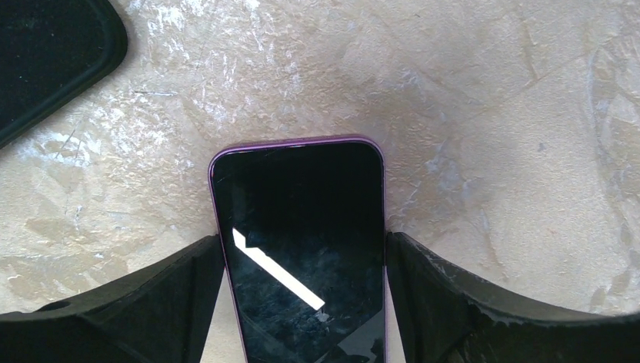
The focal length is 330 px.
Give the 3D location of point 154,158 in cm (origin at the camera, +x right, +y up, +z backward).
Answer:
(-6.8, 0.9, -13.6)

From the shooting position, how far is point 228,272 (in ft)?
0.489

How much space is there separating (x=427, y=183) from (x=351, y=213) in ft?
0.116

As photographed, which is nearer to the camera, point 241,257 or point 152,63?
point 152,63

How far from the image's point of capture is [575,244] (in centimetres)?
15.5

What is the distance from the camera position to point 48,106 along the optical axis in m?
0.123

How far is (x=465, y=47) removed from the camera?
123mm

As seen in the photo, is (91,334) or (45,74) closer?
(91,334)

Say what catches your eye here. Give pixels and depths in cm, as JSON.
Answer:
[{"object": "black phone case", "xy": [38, 58], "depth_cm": 11.6}]

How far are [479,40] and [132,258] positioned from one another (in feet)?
0.568

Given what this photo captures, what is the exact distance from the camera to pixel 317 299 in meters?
0.156

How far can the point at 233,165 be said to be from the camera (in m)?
0.133

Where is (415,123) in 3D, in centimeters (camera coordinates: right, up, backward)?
(3.9, 2.3, -13.3)

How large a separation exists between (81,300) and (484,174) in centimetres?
14.5

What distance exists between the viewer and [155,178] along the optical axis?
13.9cm

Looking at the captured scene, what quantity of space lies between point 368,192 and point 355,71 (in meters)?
0.048

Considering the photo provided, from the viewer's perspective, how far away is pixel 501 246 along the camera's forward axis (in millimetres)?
155

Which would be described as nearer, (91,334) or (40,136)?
(91,334)
